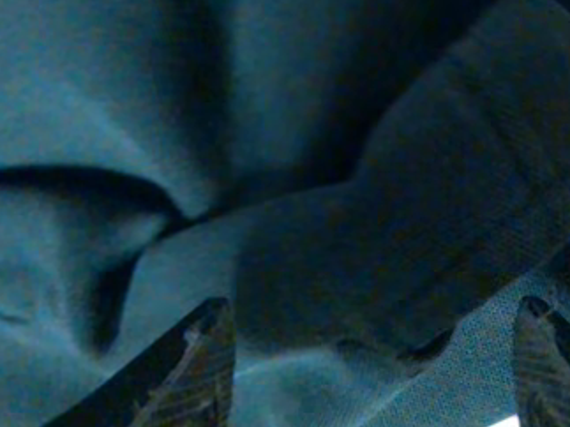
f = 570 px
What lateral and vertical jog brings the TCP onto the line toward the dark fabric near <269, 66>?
0.9 inches left; 1.3 inches up
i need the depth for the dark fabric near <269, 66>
about 4.8 inches
